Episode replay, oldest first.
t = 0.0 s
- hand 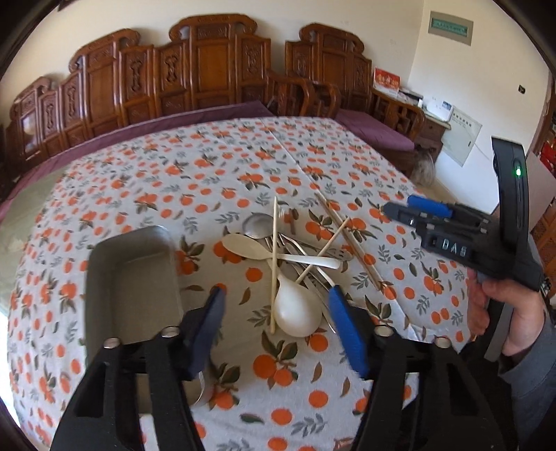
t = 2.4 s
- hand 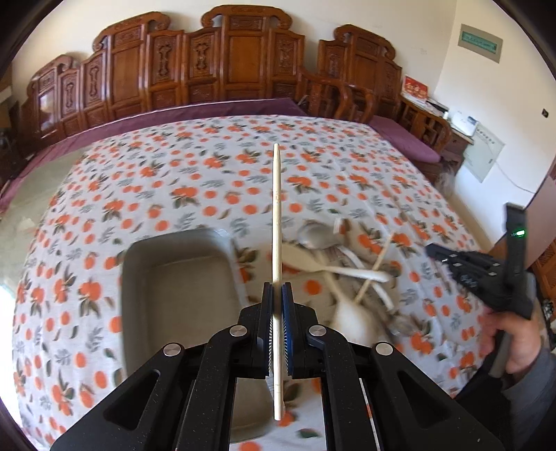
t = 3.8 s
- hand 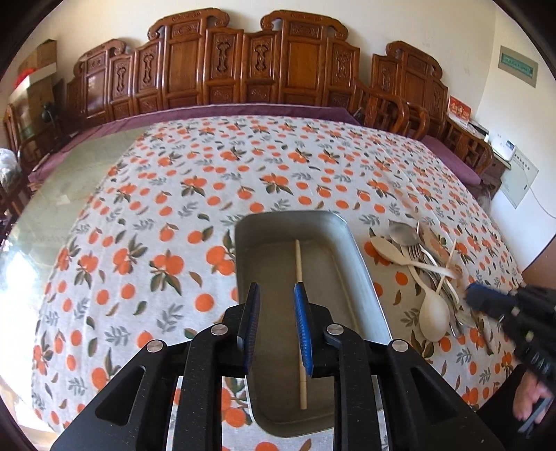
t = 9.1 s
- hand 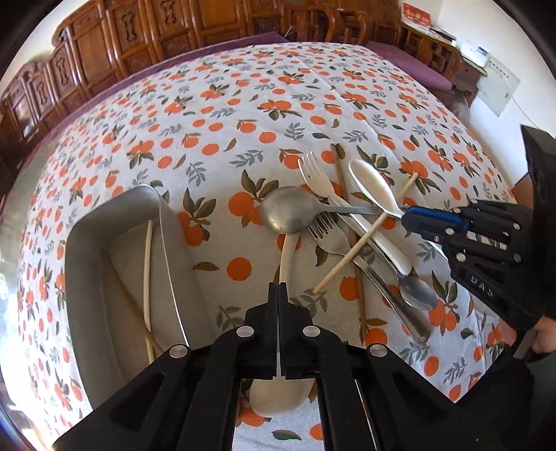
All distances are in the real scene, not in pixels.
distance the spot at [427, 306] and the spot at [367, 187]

approximately 12.5 centimeters

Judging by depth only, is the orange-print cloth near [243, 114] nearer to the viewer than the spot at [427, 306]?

no

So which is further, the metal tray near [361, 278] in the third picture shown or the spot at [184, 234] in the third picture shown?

the spot at [184, 234] in the third picture shown

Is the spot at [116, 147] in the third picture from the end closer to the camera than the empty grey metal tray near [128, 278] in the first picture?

no

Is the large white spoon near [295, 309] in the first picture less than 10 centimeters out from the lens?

no

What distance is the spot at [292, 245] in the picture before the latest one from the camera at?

approximately 26.8 centimeters

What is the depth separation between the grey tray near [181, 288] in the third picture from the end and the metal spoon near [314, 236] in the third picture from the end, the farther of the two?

approximately 7.5 centimeters

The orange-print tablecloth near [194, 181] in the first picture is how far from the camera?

approximately 38.6 centimeters

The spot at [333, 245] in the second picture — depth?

approximately 29.6 centimeters

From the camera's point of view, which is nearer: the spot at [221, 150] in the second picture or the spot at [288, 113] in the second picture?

the spot at [221, 150] in the second picture

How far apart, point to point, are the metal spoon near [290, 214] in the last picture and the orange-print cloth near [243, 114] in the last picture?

approximately 18.1 centimeters

